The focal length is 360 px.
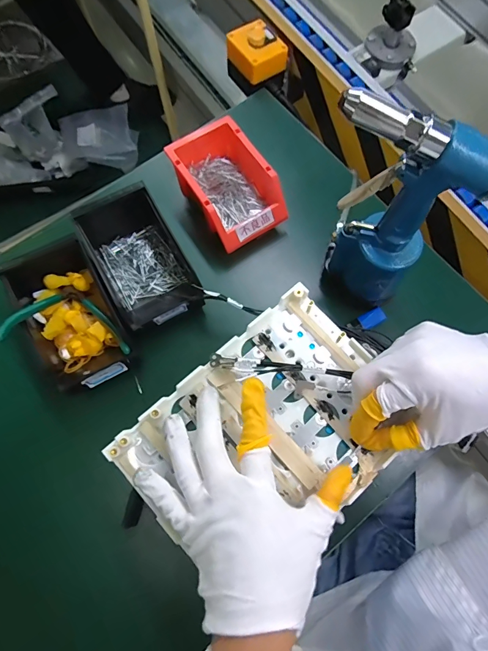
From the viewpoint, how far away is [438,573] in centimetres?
30.2

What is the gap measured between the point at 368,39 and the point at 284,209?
23.27 inches

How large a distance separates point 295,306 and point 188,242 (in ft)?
0.859

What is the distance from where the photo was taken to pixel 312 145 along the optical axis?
646 mm

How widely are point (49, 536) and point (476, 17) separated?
4.341 ft

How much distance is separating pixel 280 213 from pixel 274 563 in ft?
1.456

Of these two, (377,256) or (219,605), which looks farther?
(377,256)

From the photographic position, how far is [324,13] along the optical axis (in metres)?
1.374

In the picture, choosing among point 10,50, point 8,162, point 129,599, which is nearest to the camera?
point 129,599

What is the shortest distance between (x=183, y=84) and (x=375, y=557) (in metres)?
1.351

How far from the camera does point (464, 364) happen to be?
0.255m

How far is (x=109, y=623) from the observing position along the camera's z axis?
519 millimetres

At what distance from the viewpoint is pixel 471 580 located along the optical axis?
0.951ft

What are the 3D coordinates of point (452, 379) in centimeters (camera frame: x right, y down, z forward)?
(14.9, 3.9, 24.9)

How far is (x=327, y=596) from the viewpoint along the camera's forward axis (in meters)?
0.395

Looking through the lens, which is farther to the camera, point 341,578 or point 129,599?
point 129,599

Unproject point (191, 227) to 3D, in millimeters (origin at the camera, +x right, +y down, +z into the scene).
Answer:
(-78, -146, 577)

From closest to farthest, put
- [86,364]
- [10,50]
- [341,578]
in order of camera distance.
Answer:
[341,578] → [86,364] → [10,50]

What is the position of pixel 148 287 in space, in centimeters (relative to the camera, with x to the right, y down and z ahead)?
(-13.4, -5.1, 53.5)

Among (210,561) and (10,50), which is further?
(10,50)

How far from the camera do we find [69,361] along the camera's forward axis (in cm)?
49.3

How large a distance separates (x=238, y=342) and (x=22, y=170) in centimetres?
137.9

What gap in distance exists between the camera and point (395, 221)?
0.385 meters
